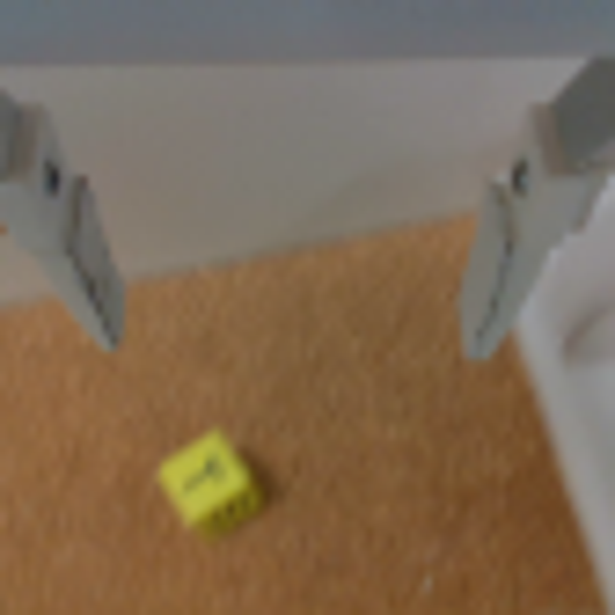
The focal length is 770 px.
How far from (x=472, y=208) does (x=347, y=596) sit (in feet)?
0.763

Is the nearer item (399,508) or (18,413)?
(399,508)

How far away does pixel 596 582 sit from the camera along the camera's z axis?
0.365 meters

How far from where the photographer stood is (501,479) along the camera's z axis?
1.281ft

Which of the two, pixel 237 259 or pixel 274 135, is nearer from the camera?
pixel 274 135

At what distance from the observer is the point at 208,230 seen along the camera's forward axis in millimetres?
442

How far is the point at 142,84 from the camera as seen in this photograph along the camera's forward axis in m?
0.342

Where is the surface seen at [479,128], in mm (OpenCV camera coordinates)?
(85, -94, 401)

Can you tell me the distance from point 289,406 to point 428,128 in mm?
166

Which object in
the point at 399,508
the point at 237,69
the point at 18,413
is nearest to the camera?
the point at 237,69

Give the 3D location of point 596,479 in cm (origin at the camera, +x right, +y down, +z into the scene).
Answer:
(12.6, 7.7, 34.8)

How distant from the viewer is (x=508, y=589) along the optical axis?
364 mm

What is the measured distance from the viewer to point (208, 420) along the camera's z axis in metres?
0.424

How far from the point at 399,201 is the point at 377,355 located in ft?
0.297

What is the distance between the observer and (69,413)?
0.436 m

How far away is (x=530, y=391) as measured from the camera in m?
0.412

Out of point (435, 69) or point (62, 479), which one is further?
point (62, 479)

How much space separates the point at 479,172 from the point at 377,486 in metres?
0.183

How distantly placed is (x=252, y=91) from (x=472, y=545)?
240mm

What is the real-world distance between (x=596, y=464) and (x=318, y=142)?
0.204 m

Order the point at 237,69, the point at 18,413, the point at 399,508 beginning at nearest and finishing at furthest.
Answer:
the point at 237,69, the point at 399,508, the point at 18,413

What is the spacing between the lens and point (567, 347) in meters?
0.414

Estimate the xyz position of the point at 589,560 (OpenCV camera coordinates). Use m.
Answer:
(0.130, 0.120, 0.370)
